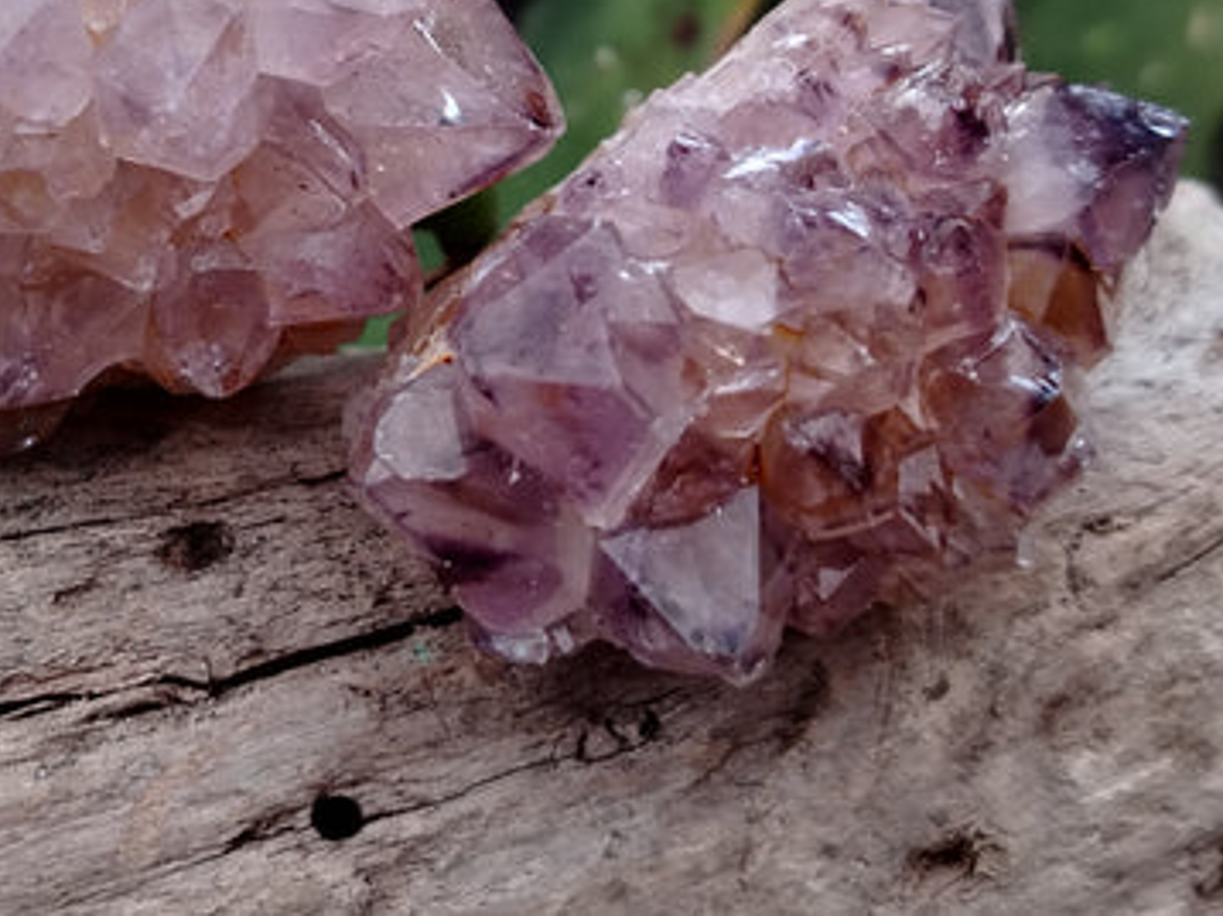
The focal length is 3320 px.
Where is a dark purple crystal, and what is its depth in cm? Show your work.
Position in the image: (777, 329)
Opposite edges: (456, 589), (1098, 90)
Apparent span = √((1098 - 456)² + (589 - 90)²) = 813 px
Actual span ≈ 5.0 cm
Distance = focal length · actual span / apparent span = 3320 · 5.0 / 813 = 20.4 cm
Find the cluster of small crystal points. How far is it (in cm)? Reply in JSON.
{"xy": [87, 18], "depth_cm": 20.6}
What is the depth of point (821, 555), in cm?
20.6
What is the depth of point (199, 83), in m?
0.202
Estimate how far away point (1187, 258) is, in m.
0.235
